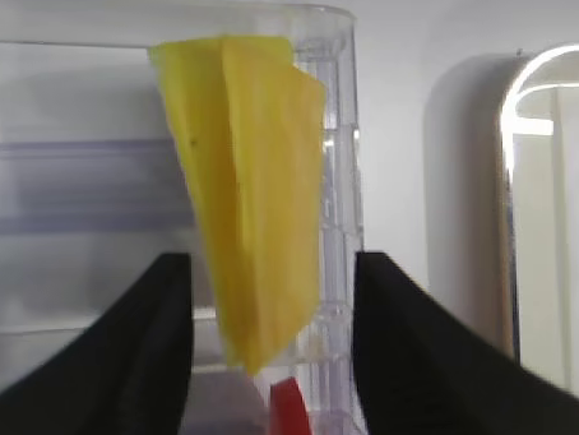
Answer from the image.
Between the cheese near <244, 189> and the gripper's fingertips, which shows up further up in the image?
The cheese near <244, 189>.
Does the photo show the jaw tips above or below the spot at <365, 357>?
Above.
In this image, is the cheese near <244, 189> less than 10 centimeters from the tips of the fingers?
Yes.
